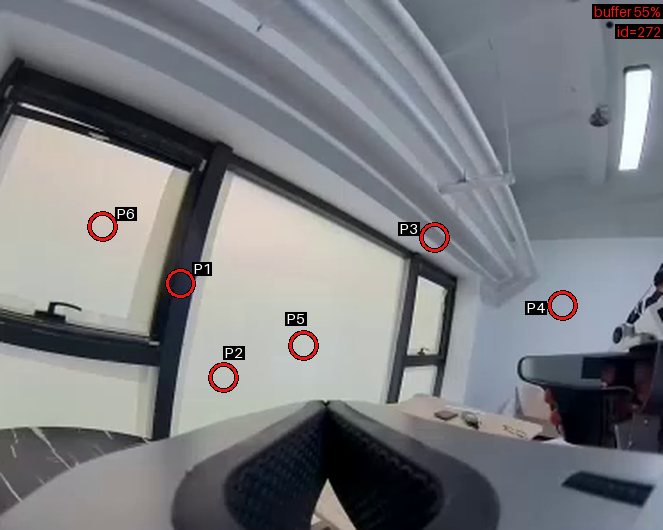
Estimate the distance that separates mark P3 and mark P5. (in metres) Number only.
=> 1.18
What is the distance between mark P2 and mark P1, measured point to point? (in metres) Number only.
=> 0.50
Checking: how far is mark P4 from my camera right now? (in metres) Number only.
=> 2.71
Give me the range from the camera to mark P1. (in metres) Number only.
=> 0.94
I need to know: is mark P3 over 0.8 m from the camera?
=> yep
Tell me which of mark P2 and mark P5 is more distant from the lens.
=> mark P5
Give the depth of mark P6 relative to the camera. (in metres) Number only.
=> 0.81
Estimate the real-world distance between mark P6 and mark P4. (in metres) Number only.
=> 4.20
